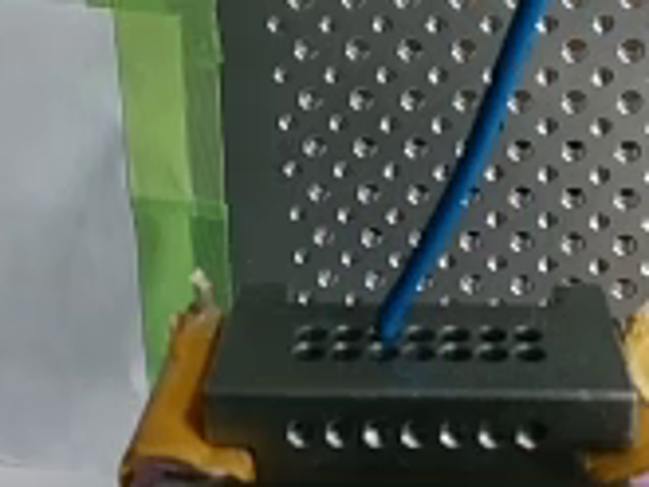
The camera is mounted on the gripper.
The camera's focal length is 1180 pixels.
From the lens, pixel (206, 198) is about 484 mm away.
Straight-line distance, pixel (13, 225) to pixel (108, 100): 82 mm.
From the viewpoint of this photo, pixel (108, 100) is 472 mm away.
The depth at pixel (403, 225) is 470 mm.
Weighing pixel (13, 225) against pixel (186, 9) for camera distance, the nearer is pixel (186, 9).
The camera's distance to pixel (57, 60) comes out to 469 mm.
The depth of pixel (76, 151) is 489 mm.
